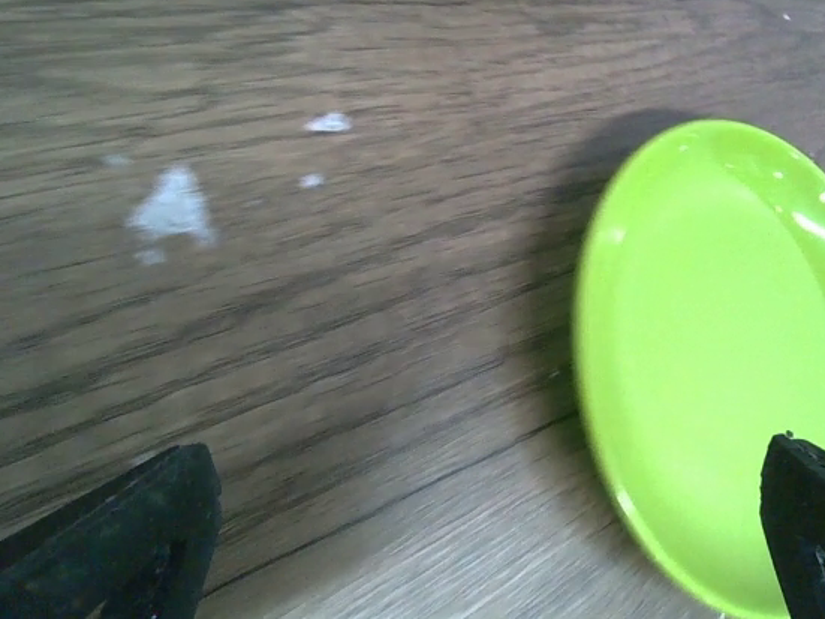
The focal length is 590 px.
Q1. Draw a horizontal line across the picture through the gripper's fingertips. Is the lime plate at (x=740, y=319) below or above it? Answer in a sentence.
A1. The lime plate at (x=740, y=319) appears above the gripper's fingertips in the picture.

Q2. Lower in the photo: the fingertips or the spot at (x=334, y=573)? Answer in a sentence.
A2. In the photo, the spot at (x=334, y=573) appears lower than the fingertips.

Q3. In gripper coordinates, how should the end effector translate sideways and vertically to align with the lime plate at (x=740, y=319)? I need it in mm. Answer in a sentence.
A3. Go 86 mm right and 29 mm down.

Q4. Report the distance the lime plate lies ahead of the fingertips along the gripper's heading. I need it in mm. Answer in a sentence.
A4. It's 100 mm.

